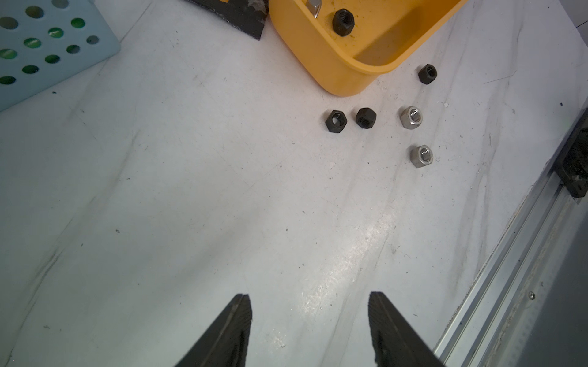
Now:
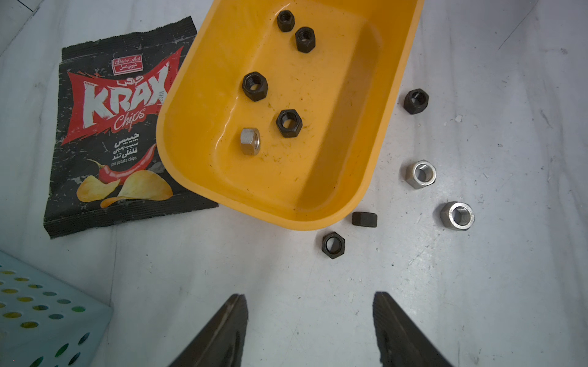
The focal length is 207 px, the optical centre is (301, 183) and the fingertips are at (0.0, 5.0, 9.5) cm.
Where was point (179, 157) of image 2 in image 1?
out of view
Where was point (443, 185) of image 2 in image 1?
[420, 136]
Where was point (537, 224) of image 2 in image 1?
[461, 194]
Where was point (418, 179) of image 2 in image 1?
[410, 116]
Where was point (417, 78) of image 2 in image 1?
[433, 63]
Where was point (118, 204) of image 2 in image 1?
out of view
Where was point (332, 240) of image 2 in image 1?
[336, 120]
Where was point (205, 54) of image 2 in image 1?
out of view
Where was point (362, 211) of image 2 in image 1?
[369, 108]
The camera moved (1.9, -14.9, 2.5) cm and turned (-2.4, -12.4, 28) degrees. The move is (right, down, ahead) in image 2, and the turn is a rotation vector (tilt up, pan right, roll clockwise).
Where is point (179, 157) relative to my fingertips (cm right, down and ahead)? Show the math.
Same point in image 1: out of view, so can't triangulate
Estimated depth ≈ 15.8 cm
Right of the camera = (x - centre x) × depth / focal length = (179 - 301) × 15.8 / 207 = -9.3 cm
Down from the camera = (y - centre y) × depth / focal length = (157 - 183) × 15.8 / 207 = -2.0 cm
From the fingertips = (right, down, depth) - fingertips = (-9.3, -2.0, 15.8) - (0.0, 5.0, 9.5) = (-9.3, -7.0, 6.3) cm
Between the fingers? no
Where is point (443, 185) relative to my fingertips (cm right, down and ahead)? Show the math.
Same point in image 1: (420, 136)
Lens distortion: small
Without the rotation = (420, 136) rotated by (2.4, 12.4, -28) degrees = (442, 48)
Disparity in y = 48 - 185 = -137 px
Pixels from centre = 48 - 183 = -135 px
Depth = (focal length × move down - pixels from centre × move ahead) / disparity = (207 × (-14.9) - (-135) × 2.5) / (-137) = (-3084.3 - (-337.5)) / (-137) = -2746.8 / (-137) = 20.0 cm
Right of the camera = (x - centre x) × depth / focal length = (443 - 301) × 20.0 / 207 = 13.7 cm
Down from the camera = (y - centre y) × depth / focal length = (185 - 183) × 20.0 / 207 = 0.2 cm
From the fingertips = (right, down, depth) - fingertips = (13.7, 0.2, 20.0) - (0.0, 5.0, 9.5) = (13.7, -4.8, 10.5) cm
Between the fingers? no
